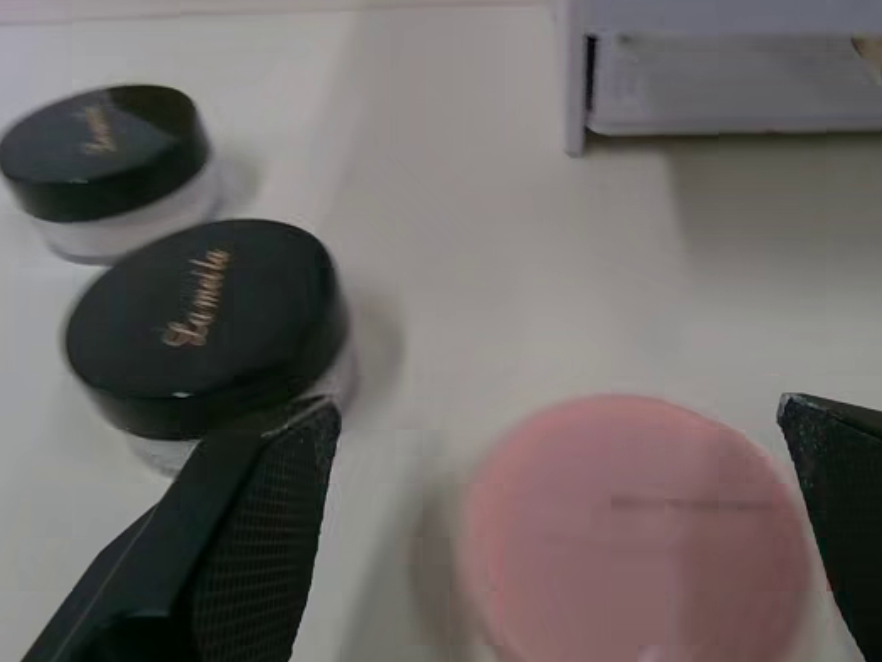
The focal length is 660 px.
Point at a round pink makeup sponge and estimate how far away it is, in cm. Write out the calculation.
Position in the image: (635, 568)
Opposite edges: (467, 500), (797, 632)
Apparent size = sqrt((797 - 467)^2 + (632 - 500)^2) = 355 px
Physical size ≈ 5.2 cm
Depth = focal length * physical size / apparent size = 660 * 5.2 / 355 = 9.7 cm
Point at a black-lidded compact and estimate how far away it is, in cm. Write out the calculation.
Position in the image: (217, 324)
Opposite edges: (87, 387), (341, 289)
Apparent size = sqrt((341 - 87)^2 + (387 - 289)^2) = 272 px
Physical size ≈ 4.7 cm
Depth = focal length * physical size / apparent size = 660 * 4.7 / 272 = 11.4 cm
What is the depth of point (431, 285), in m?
0.17
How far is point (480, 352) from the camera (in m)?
0.15
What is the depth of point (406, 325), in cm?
15.9
